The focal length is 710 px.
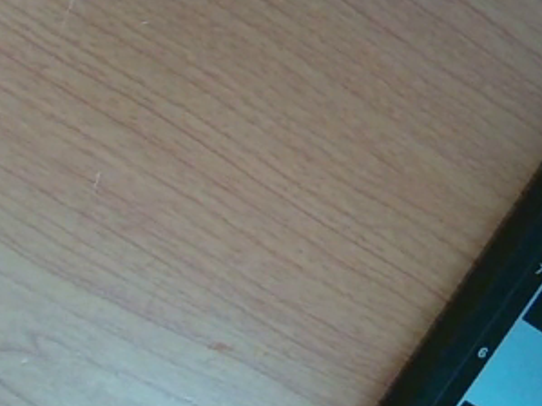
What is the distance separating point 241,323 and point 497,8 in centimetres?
12.7

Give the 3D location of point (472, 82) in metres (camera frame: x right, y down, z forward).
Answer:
(0.063, -0.038, 0.233)

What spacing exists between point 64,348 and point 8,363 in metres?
0.02

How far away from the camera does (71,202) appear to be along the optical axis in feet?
0.69

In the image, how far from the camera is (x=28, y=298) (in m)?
0.21

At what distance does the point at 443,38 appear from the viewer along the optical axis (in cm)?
22.8

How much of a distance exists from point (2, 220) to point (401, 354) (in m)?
0.14

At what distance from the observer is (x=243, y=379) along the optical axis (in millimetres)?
231

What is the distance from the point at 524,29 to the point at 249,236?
108 millimetres

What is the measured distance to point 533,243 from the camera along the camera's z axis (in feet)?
0.76

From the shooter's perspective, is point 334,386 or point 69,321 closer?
point 69,321

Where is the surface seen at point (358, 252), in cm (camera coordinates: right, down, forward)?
(2.8, 1.6, 23.3)

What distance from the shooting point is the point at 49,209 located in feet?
0.68

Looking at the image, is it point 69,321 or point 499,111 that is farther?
point 499,111

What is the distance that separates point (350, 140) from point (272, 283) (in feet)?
0.17

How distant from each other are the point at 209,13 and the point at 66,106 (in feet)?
0.16

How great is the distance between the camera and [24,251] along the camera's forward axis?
208 millimetres

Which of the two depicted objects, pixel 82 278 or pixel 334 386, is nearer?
pixel 82 278

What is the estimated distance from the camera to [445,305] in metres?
0.24

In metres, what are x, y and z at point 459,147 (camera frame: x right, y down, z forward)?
(0.060, -0.017, 0.235)

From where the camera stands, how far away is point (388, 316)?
0.24 m
